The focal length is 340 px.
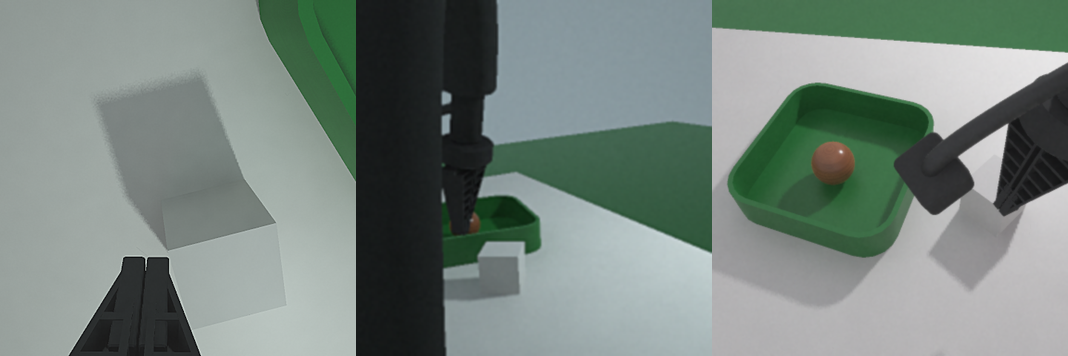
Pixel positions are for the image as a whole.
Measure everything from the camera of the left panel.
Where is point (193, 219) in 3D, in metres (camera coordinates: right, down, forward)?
(0.009, 0.024, 0.195)

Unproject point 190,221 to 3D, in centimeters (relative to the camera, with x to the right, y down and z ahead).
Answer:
(0.7, 2.5, 19.5)

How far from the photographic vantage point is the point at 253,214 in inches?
7.33

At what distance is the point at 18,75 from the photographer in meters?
0.19

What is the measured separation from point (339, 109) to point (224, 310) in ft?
0.41

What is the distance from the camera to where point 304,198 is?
239 mm

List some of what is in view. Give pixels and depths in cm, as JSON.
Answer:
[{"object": "block", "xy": [223, 253], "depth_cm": 17.9}]

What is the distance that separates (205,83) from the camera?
0.20 m

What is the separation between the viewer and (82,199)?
0.725 feet

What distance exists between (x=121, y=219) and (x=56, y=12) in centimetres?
12.9

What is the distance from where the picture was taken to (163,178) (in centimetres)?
22.1

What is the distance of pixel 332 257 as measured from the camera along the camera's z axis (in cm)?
26.3

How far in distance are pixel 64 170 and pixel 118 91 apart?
0.06 metres

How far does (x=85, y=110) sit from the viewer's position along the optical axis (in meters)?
0.20
